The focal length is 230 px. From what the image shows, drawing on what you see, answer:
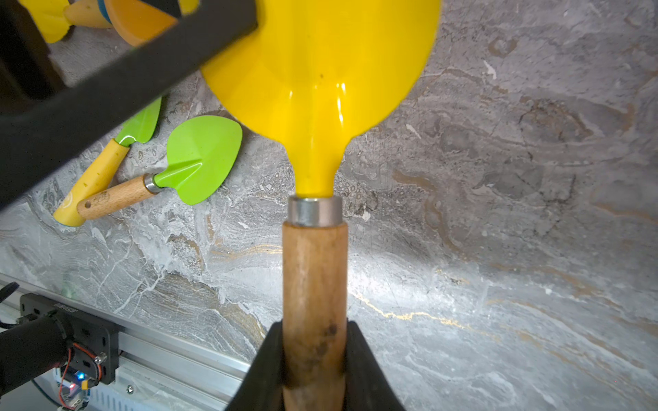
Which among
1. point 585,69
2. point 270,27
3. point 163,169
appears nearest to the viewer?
point 270,27

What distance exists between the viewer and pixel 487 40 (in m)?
0.147

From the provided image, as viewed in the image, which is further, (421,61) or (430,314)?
(430,314)

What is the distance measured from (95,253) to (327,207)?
0.361 m

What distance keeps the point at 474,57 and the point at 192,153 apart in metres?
0.241

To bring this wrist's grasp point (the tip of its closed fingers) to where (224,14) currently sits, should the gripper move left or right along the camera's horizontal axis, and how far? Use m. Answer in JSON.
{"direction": "left", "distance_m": 0.026}

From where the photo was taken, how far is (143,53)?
0.056 meters

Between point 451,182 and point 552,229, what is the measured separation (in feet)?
0.206

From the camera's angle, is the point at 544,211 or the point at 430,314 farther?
the point at 430,314

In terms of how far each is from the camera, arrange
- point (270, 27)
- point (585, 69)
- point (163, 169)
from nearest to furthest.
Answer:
point (270, 27) < point (585, 69) < point (163, 169)

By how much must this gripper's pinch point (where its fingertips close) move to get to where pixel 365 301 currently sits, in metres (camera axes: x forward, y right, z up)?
(0.088, 0.039, -0.023)

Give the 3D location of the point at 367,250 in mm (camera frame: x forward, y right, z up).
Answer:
(180, 41, -35)

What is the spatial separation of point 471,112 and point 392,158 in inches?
2.21

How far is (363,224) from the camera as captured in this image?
7.09 inches

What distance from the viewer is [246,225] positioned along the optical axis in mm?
215

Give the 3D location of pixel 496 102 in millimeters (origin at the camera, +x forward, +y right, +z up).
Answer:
(148, 116, 60)

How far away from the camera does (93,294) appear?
29.7cm

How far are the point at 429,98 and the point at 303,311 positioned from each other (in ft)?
0.517

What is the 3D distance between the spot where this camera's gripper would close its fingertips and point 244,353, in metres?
0.172

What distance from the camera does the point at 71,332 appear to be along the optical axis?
295 millimetres

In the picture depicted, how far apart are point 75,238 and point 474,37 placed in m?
0.468

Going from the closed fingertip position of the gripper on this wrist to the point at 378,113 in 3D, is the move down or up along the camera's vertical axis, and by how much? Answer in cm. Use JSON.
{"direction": "up", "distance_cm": 7.7}

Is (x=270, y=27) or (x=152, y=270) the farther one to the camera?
(x=152, y=270)

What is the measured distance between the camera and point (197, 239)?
235mm

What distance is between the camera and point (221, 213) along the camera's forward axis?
22.3 cm

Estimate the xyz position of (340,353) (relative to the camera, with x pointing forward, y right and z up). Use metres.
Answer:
(0.071, 0.008, -0.043)

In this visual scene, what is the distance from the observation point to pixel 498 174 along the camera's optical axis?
0.492ft
